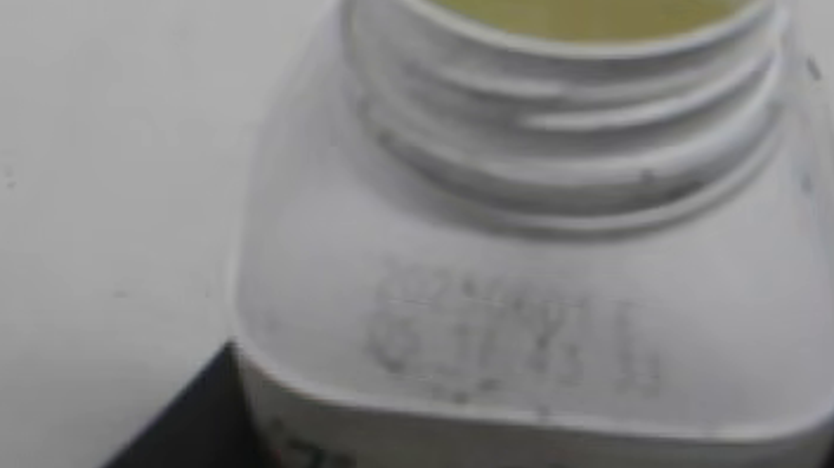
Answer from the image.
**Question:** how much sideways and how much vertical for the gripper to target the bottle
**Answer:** right 0.000 m, then up 0.026 m

